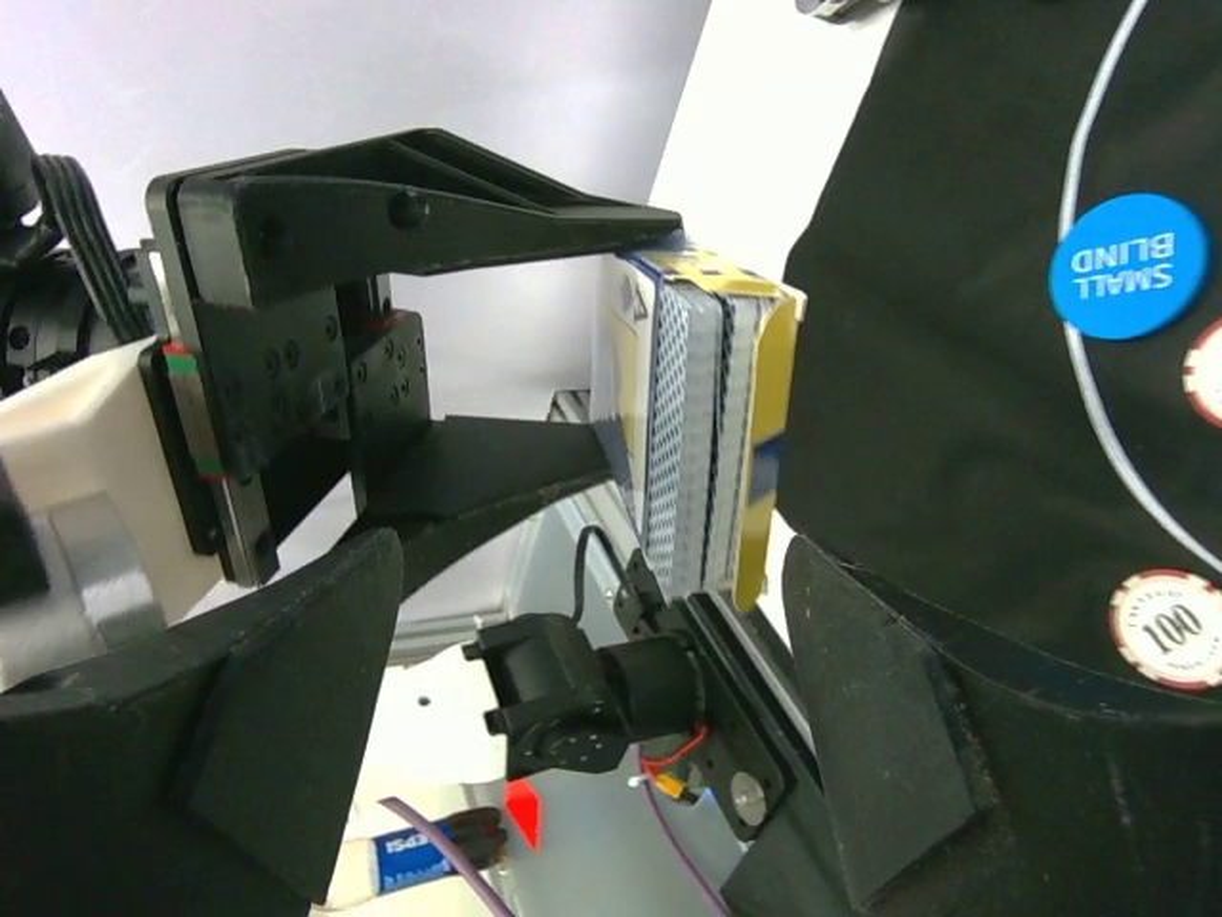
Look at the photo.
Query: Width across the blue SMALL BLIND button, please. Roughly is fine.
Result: Something like 5 centimeters.
